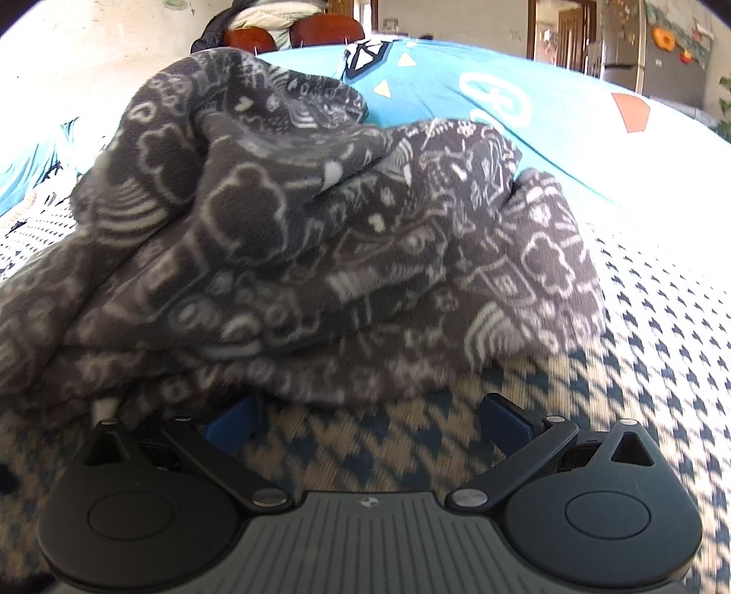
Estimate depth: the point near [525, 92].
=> Roughly 28.2 cm from the viewpoint.
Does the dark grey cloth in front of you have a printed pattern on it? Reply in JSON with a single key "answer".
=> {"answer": "yes"}
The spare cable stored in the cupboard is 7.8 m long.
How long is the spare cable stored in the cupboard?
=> 7.8 m
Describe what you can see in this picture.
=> A crumpled dark grey cloth with a pale printed pattern lies on a patterned surface in front of your two black gripper fingers, with light blue printed fabric behind it and part of a home interior in the background.
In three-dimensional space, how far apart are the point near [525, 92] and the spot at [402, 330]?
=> It's about 31.3 cm.
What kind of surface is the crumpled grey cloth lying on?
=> It is lying on a fabric-like surface with a dark blue and off-white houndstooth-style pattern.
